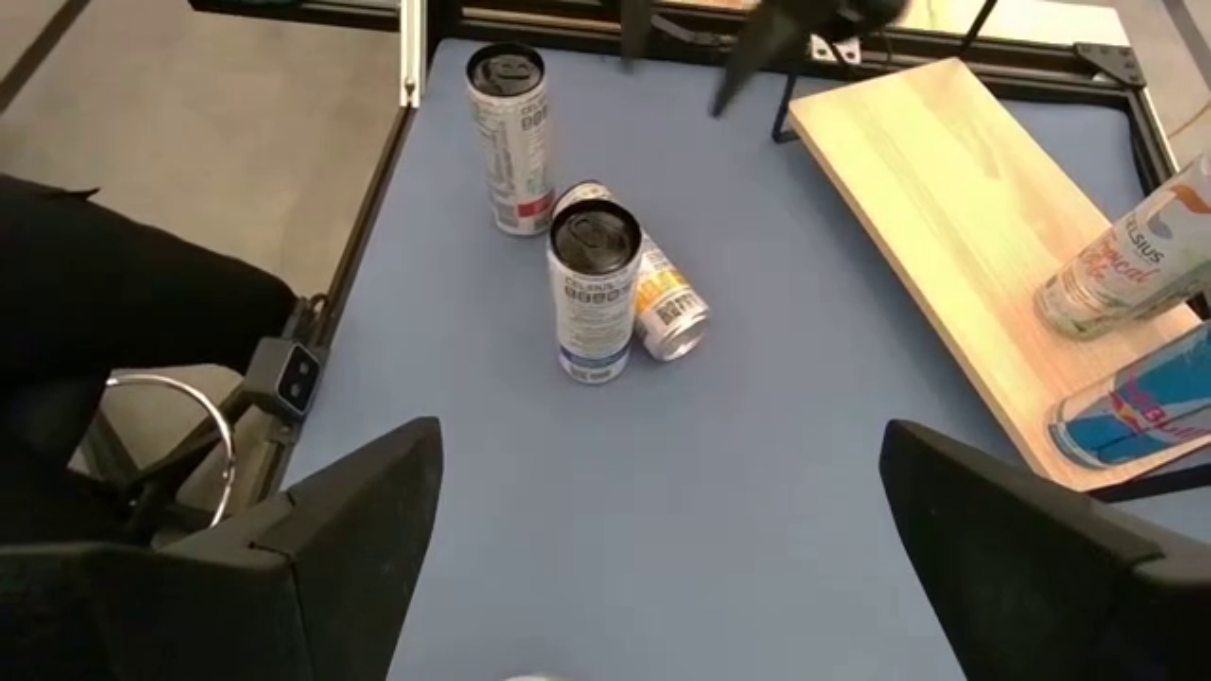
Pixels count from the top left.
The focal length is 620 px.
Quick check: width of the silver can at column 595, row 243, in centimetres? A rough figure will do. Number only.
5
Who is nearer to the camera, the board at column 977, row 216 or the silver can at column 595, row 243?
silver can
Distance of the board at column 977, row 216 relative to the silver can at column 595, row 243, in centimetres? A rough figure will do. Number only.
36
